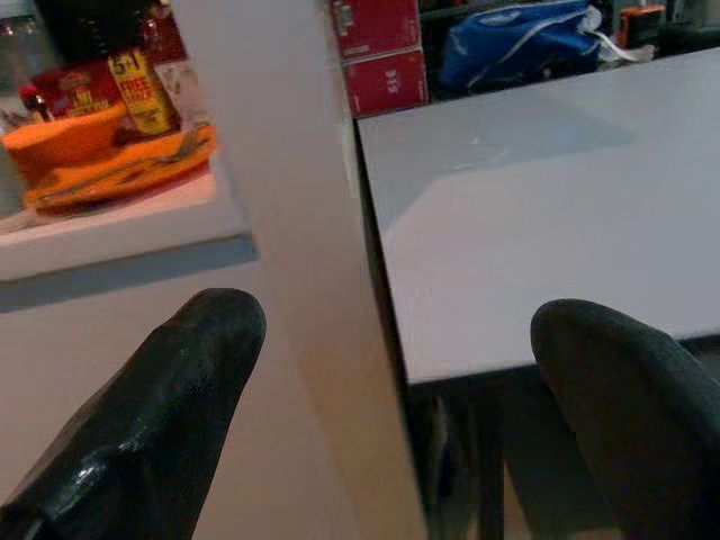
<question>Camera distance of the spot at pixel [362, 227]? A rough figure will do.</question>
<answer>38 cm.</answer>
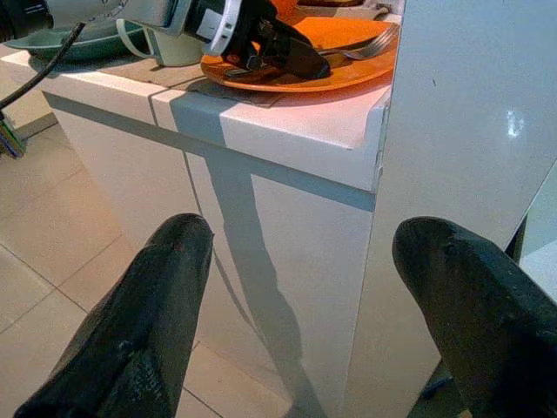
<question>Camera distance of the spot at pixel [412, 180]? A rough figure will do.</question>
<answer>22 cm.</answer>
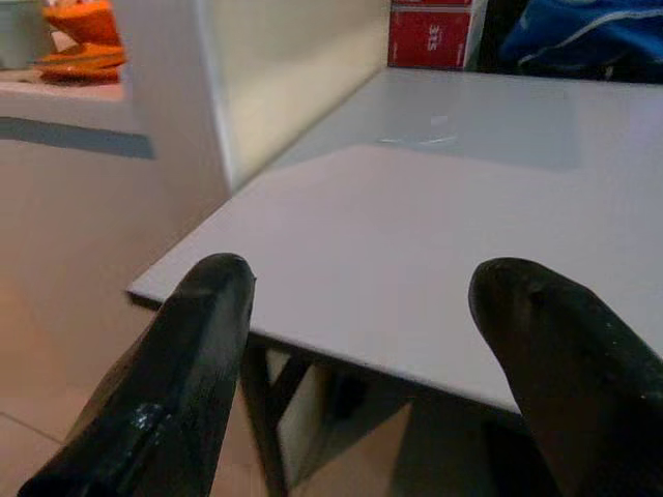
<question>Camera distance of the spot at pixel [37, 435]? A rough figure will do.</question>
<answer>90 cm.</answer>
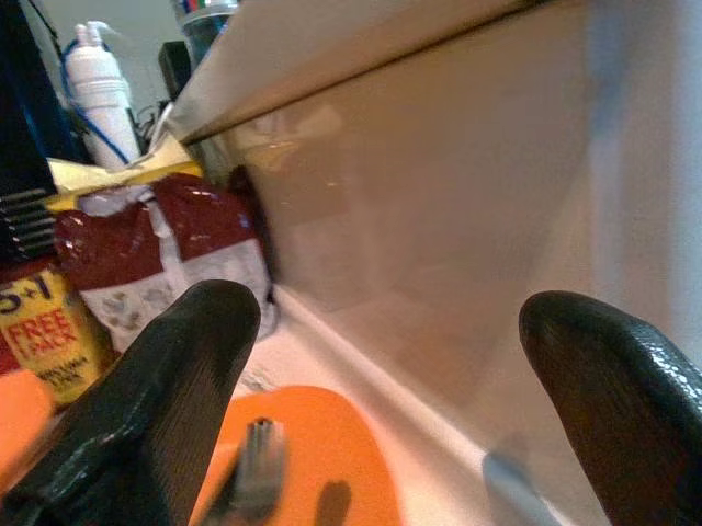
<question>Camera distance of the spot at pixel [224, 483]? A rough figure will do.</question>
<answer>24 cm.</answer>
